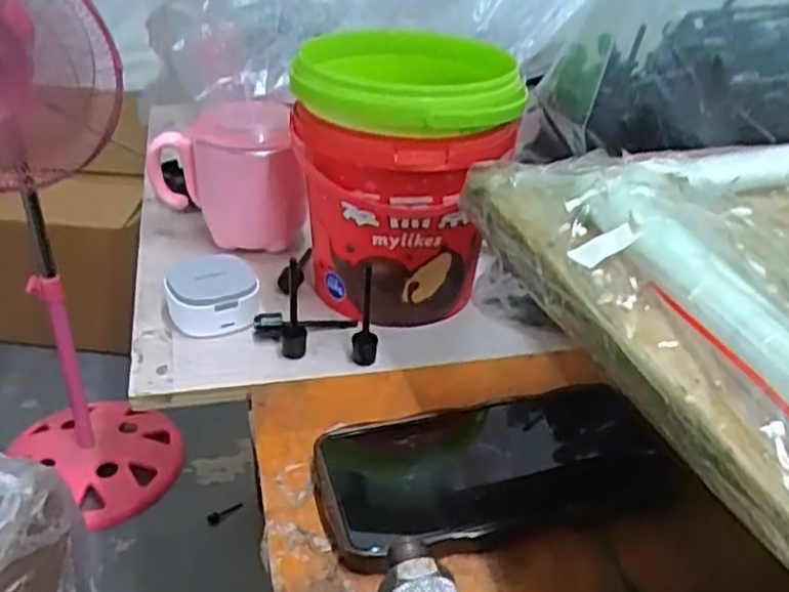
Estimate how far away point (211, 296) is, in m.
0.457
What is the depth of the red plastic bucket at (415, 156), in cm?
47.9
